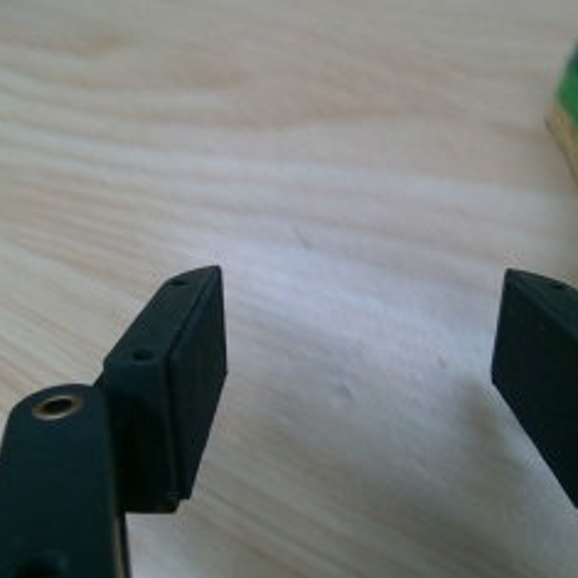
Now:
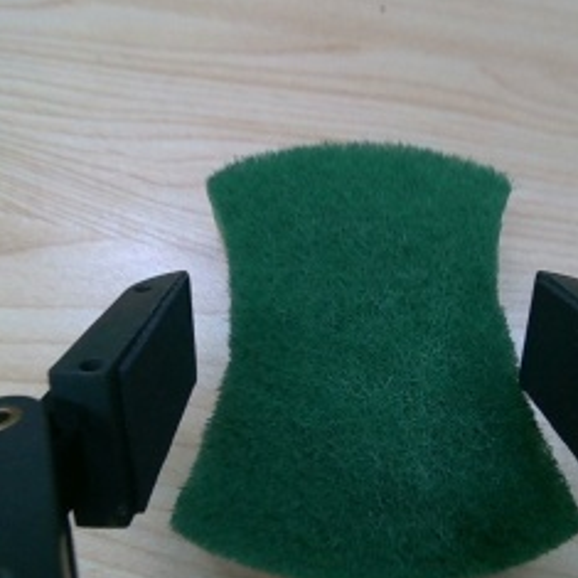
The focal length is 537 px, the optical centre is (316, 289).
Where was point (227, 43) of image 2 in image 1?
out of view
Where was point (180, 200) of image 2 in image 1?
[498, 88]
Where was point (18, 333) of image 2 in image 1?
[345, 184]
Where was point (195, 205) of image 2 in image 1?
[515, 91]
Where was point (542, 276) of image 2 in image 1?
on the gripper
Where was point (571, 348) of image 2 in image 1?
on the gripper
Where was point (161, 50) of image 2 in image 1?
out of view
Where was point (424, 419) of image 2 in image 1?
out of view
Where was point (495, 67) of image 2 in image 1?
out of view
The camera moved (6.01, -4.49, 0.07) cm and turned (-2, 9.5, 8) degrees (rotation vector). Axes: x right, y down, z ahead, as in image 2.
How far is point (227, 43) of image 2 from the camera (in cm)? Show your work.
Same point in image 1: out of view, so can't triangulate
Depth ~ 19.3 cm
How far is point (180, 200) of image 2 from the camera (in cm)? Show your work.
Same point in image 1: (498, 88)
Lens distortion: small
With the camera's turn undone = (498, 88) rotated by (2, -9.5, -8) degrees = (375, 57)
Parallax in x = 375 - 180 = 195 px
Pixels from centre = 375 - 316 = 59 px
Depth = (focal length * move right - pixels from centre * move ahead) / parallax = (537 * 6.01 - 59 * 0.07) / 195 = (3227.37 - 4.13) / 195 = 3223.24 / 195 = 16.5 cm
